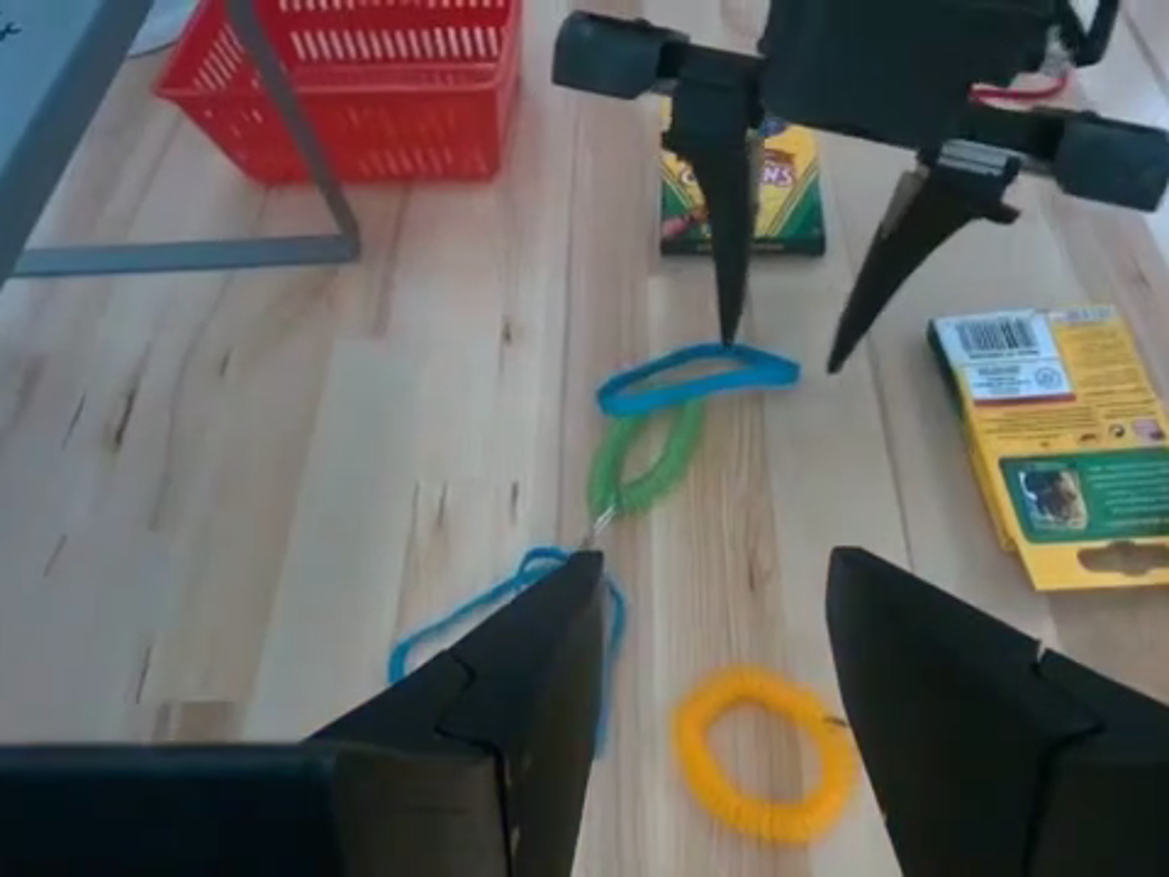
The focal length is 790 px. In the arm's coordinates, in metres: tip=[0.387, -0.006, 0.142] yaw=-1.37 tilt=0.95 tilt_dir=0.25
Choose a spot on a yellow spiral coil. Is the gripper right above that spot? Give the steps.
Yellow spiral coil: at (775, 819)
Going straight down, the gripper lands at: (724, 791)
Offset right in the picture ~ 0.015 m
Offset up in the picture ~ -0.008 m
Picture right, in the arm's axes = (cos(yaw), sin(yaw)) = (cos(-1.37), sin(-1.37)) = (0.199, -0.980)
Picture up, in the arm's axes = (-sin(yaw), cos(yaw)) = (0.980, 0.199)
Move = offset right * picture right + offset up * picture up = 0.015 * (0.199, -0.980) + (-0.008) * (0.980, 0.199) = (-0.005, -0.016) m
Target = tip + move = (0.387, -0.006) + (-0.005, -0.016) = (0.382, -0.022) m
Distance to move = sqrt((-0.005)**2 + (-0.016)**2) = 0.017 m
Lined up (within 0.02 m)? 0.017 < 0.02, so yes
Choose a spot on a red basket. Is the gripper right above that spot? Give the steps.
Red basket: at (400, 64)
Going straight down, the gripper lands at: (724, 791)
Offset right in the picture ~ -0.155 m
Offset up in the picture ~ 0.363 m
Picture right, in the arm's axes = (cos(yaw), sin(yaw)) = (cos(-1.37), sin(-1.37)) = (0.199, -0.980)
Picture up, in the arm's axes = (-sin(yaw), cos(yaw)) = (0.980, 0.199)
Move = offset right * picture right + offset up * picture up = -0.155 * (0.199, -0.980) + 0.363 * (0.980, 0.199) = (0.325, 0.224) m
Target = tip + move = (0.387, -0.006) + (0.325, 0.224) = (0.712, 0.218) m
Distance to move = sqrt(0.325**2 + 0.224**2) = 0.395 m
Lined up (within 0.02 m)? 0.395 >= 0.02, so no
